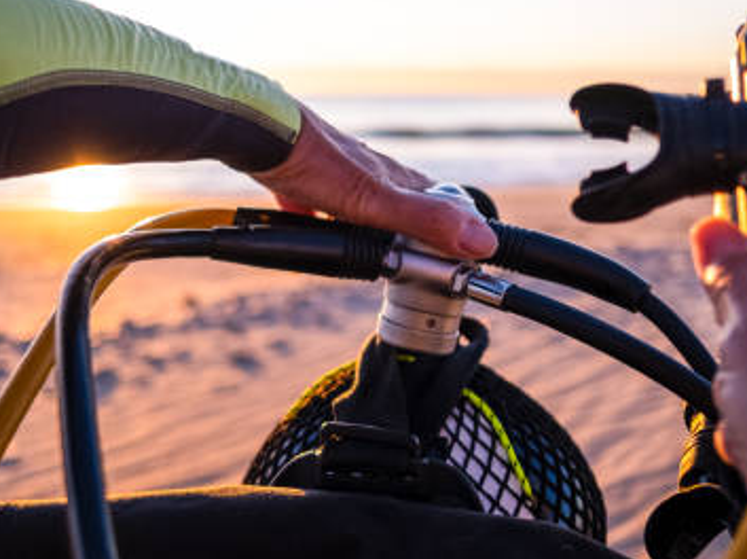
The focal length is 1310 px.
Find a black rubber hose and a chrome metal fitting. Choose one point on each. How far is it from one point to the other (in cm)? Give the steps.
Black rubber hose: at (595, 282), depth ≈ 66.6 cm
Chrome metal fitting: at (424, 291), depth ≈ 63.6 cm
Gap across the image ≈ 8.7 cm
Depth gap = 66.6 - 63.6 = 3.0 cm
Distance = √(gap across the image² + depth gap²) = √(8.7² + 3.0²) = 9.2 cm
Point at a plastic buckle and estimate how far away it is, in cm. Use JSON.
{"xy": [369, 437], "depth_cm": 62.9}
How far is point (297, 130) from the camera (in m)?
0.682
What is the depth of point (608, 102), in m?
0.495
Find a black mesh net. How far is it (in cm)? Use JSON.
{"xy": [477, 445], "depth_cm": 69.4}
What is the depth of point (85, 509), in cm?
47.9
